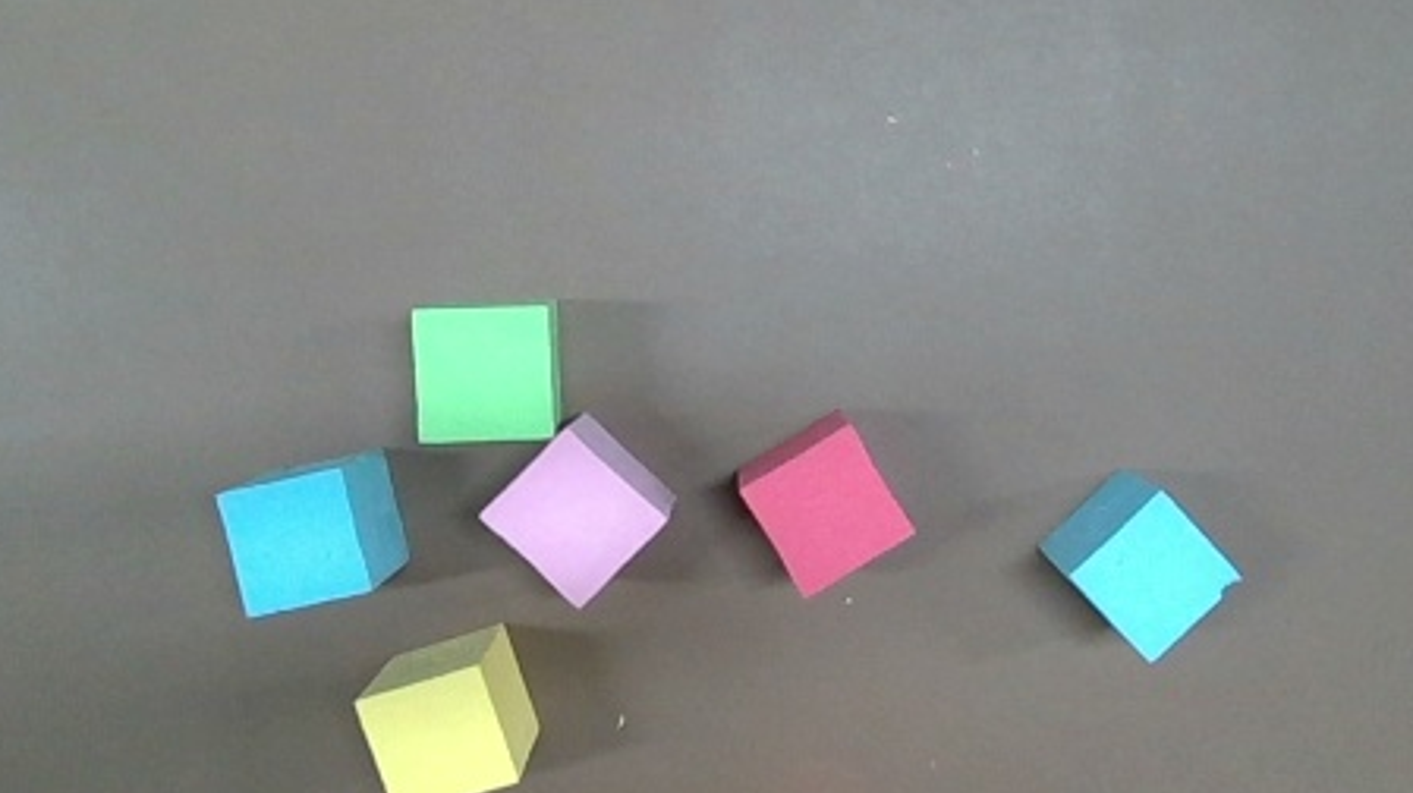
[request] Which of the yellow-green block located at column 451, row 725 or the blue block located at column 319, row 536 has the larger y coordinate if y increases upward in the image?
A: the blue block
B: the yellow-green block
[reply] A
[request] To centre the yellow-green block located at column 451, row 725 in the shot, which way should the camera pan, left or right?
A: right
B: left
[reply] B
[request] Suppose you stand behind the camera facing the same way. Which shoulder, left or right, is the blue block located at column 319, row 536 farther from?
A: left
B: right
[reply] B
